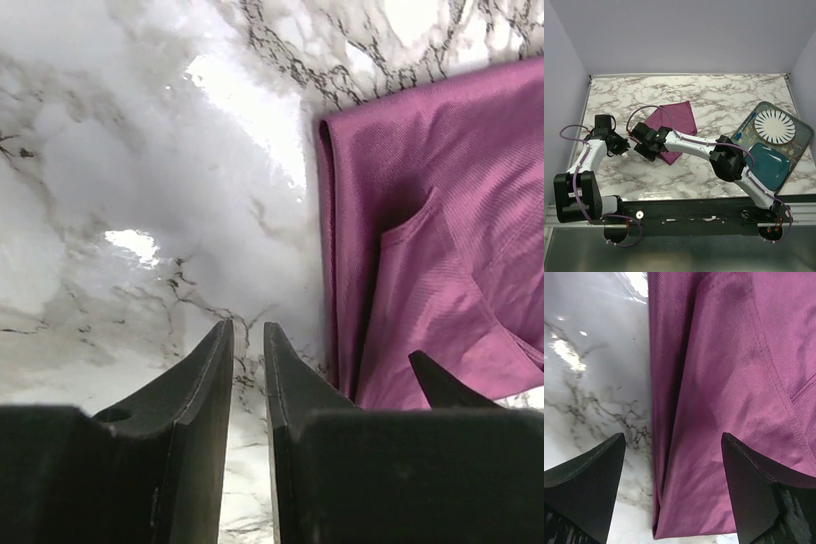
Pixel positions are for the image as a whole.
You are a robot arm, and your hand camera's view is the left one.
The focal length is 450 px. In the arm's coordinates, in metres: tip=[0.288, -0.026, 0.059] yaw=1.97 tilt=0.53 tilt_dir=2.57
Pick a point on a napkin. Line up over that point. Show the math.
Napkin: at (468, 204)
Spot straight below the gripper: (203, 267)
Gap right in the image: about 0.144 m
Gap up in the image: about 0.001 m
Image right, in the arm's axes = (cos(yaw), sin(yaw)) = (cos(1.97), sin(1.97)) = (-0.389, 0.921)
Image up, in the arm's axes = (-sin(yaw), cos(yaw)) = (-0.921, -0.389)
Move = gap right * image right + gap up * image up = 0.144 * (-0.389, 0.921) + 0.001 * (-0.921, -0.389) = (-0.057, 0.132) m
New position = tip + move = (0.288, -0.026) + (-0.057, 0.132) = (0.231, 0.106) m
Length of the move = sqrt((-0.057)^2 + 0.132^2) = 0.144 m
Lined up before moving (within 0.02 m)? 0.144 >= 0.02, so no
